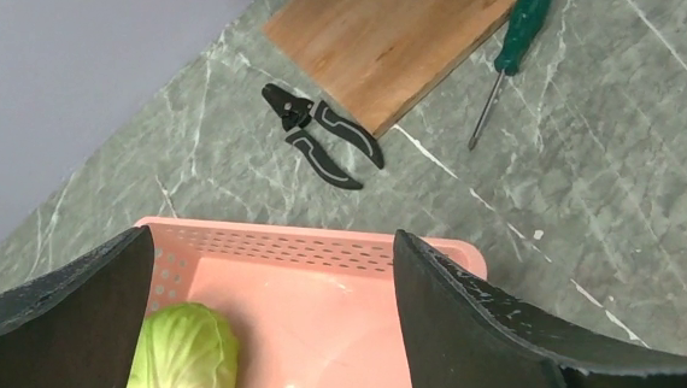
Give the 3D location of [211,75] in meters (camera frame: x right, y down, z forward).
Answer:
(-0.159, -0.142, 0.608)

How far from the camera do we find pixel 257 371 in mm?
418

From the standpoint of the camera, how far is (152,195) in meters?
0.563

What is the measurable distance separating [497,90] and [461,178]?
0.270 feet

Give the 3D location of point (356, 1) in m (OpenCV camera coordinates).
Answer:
(0.012, -0.201, 0.541)

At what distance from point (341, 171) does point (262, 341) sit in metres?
0.161

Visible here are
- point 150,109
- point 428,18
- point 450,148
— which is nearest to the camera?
point 450,148

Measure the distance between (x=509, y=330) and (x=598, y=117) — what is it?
1.207ft

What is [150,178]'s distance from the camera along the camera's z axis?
0.576 metres

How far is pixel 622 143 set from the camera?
0.387m

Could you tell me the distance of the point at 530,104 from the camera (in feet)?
1.404

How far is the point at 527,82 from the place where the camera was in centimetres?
43.7

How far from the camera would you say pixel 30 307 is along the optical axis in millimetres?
82

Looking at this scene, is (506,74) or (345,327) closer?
(345,327)

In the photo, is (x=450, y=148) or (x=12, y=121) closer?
(x=450, y=148)

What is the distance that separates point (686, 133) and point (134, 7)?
53.2cm

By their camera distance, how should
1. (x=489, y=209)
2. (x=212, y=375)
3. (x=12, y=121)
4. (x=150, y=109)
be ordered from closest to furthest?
1. (x=212, y=375)
2. (x=489, y=209)
3. (x=12, y=121)
4. (x=150, y=109)

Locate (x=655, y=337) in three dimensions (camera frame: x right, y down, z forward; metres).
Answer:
(0.186, 0.086, 0.332)

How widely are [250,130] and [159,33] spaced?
0.181 meters

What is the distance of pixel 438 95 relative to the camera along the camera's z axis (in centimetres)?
46.6

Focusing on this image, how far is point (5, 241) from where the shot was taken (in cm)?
64.4

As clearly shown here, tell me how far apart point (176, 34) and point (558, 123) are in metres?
0.439

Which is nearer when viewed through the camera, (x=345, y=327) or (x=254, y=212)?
(x=345, y=327)
